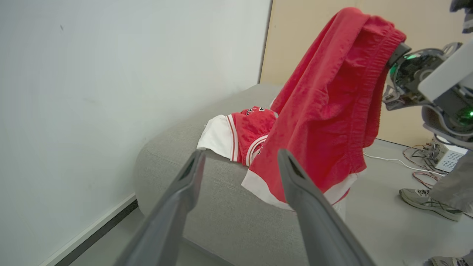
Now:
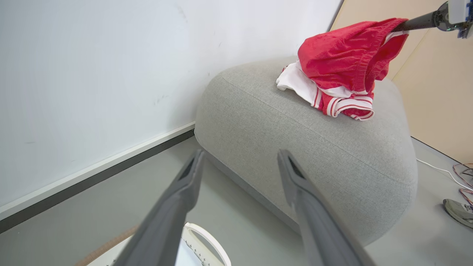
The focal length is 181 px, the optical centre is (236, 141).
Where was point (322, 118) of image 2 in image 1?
[241, 171]
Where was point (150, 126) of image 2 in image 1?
[89, 211]
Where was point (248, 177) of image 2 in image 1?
[196, 239]
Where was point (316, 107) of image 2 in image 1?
[235, 160]
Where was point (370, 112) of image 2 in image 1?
hidden
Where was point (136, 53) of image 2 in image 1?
[49, 154]
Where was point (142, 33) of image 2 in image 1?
[50, 134]
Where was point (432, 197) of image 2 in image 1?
[390, 189]
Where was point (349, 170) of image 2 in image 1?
[274, 218]
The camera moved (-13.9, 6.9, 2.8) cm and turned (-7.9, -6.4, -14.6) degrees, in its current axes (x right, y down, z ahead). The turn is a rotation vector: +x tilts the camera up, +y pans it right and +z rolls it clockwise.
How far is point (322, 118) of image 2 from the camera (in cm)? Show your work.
In image 1: (241, 171)
Lens distortion: small
Corrected for the turn = (241, 171) rotated by (7.9, 6.4, 14.6) degrees = (256, 149)
Shift in x = 256 - 322 = -66 px
Pixels from centre = 256 - 236 = 20 px
Depth = (focal length × move right - pixels from centre × move ahead) / shift = (181 × (-13.9) - 20 × 2.8) / (-66) = (-2515.9 - 56) / (-66) = -2571.9 / (-66) = 39.0 cm
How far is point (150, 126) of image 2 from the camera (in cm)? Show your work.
In image 1: (89, 211)
Lens distortion: too large to triangulate
Depth ≈ 55.6 cm
